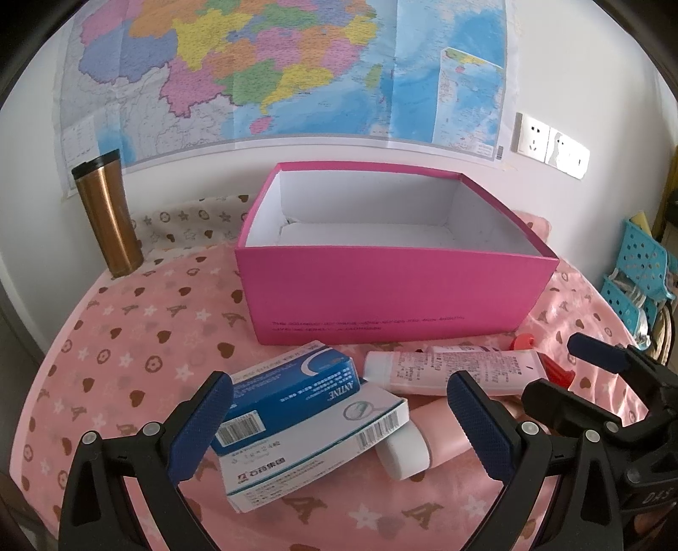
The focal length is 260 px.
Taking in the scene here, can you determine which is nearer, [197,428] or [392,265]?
[197,428]

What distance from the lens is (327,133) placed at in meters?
0.347

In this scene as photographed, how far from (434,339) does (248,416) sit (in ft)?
0.619

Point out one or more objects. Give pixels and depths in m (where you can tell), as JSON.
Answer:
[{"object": "copper tumbler", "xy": [111, 216]}, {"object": "pink tube", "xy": [423, 371], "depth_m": 0.176}, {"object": "blue carton", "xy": [289, 390], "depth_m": 0.147}, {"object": "peach bottle", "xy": [440, 437], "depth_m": 0.145}, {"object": "open pink box", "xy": [395, 293], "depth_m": 0.200}, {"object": "white carton", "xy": [314, 457], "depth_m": 0.119}]

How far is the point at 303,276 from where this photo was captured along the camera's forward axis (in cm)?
18.4

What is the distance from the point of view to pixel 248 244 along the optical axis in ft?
0.649

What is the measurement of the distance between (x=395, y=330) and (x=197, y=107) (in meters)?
0.439

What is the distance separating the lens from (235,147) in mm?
345

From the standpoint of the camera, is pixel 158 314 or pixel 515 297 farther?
pixel 158 314

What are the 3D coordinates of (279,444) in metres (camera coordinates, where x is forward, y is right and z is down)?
(0.133, -0.036, 0.086)

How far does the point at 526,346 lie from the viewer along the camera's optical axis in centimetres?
21.6

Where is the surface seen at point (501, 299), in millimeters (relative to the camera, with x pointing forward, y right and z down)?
(216, 154, 1)

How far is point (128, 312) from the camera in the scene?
0.249 meters

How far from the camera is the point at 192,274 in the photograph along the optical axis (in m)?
0.314

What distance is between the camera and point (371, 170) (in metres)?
0.355

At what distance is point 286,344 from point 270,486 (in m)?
0.142

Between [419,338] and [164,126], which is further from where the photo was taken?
[164,126]

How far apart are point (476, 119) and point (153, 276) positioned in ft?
1.881
